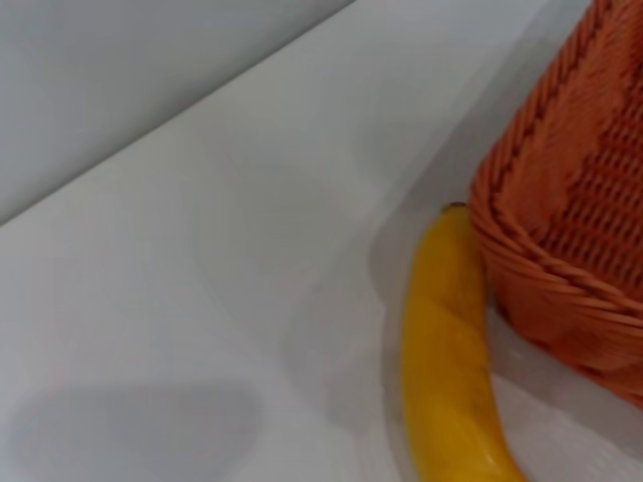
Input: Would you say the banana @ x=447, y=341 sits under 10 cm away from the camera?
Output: no
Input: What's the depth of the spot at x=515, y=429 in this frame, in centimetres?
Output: 28.3 cm
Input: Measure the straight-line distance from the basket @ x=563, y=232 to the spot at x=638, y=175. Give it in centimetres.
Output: 6.0 cm
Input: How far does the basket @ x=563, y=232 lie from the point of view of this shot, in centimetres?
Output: 32.5 cm
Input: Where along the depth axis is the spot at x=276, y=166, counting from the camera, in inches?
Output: 14.2 in
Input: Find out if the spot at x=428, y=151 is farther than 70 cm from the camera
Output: no
